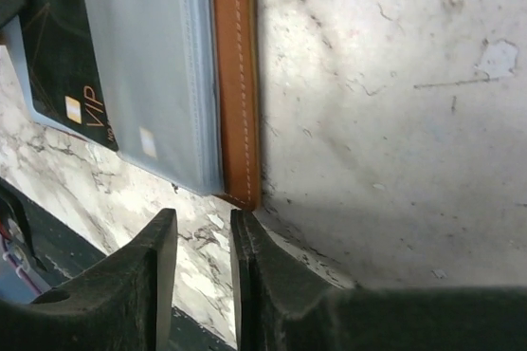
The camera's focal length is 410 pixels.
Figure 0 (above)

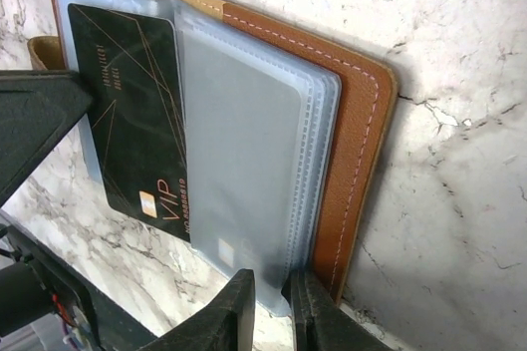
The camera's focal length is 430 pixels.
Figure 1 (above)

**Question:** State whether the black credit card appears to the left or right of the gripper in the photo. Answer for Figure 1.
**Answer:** left

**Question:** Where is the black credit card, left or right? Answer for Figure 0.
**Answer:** left

